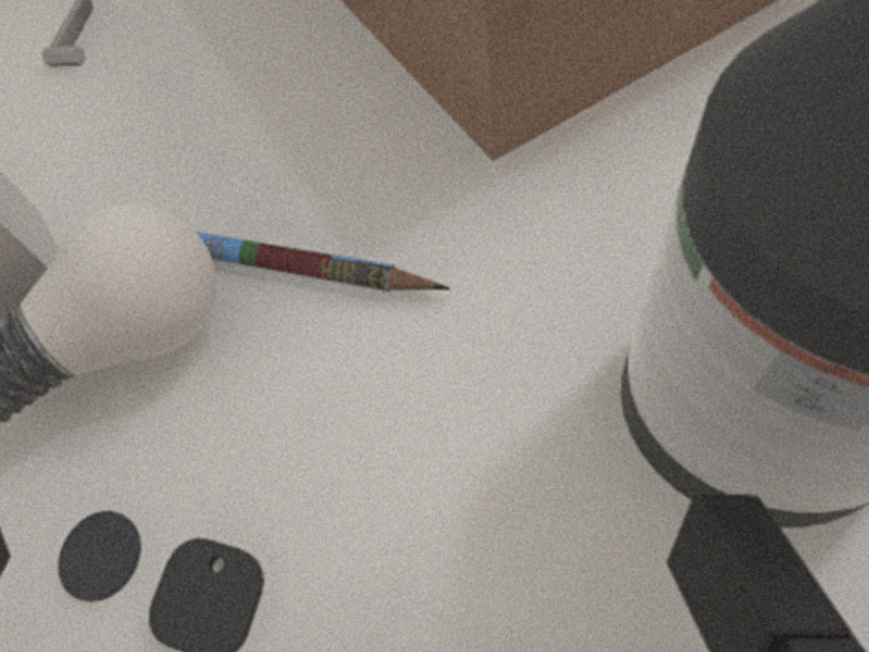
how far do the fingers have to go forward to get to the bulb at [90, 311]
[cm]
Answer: Around 8.0 cm forward.
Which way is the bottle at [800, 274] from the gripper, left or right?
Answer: Right, as far as I can tell.
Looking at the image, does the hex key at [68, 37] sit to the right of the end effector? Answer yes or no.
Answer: no
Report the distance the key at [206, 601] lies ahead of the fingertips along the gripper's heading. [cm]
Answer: About 3.3 cm along the axis.
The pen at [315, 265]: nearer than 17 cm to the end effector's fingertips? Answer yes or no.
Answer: yes
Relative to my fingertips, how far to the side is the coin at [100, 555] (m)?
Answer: It's 0.065 m to the left.
